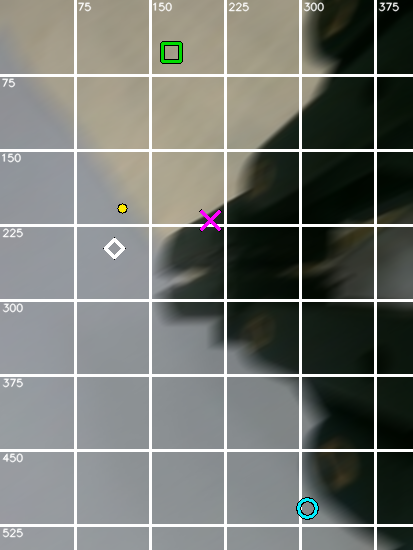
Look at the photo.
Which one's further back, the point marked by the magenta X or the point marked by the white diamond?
The point marked by the white diamond, I'd say.
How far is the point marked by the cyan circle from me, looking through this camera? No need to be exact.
101mm, roughly.
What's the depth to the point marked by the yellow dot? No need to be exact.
Around 144mm.
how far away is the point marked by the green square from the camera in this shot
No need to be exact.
About 127mm from the camera.
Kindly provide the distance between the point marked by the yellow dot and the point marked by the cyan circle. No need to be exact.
112mm
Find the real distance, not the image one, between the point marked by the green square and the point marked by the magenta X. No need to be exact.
approx 70mm
